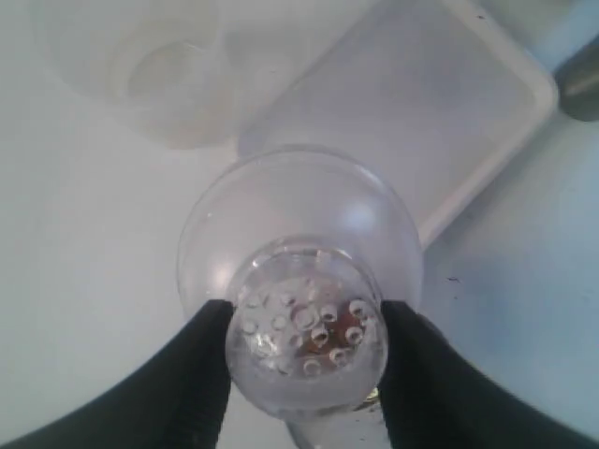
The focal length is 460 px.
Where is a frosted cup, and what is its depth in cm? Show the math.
Location: (148, 58)
Endpoints: (58, 73), (230, 73)
Size in pixels = 230 − 58 = 172 px
Real size ≈ 14.0 cm
Distance = focal length × real size / size in pixels = 460 × 14.0 / 172 = 37.4 cm
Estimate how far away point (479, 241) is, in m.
0.397
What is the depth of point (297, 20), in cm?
39.5
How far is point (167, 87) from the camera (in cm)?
38.5
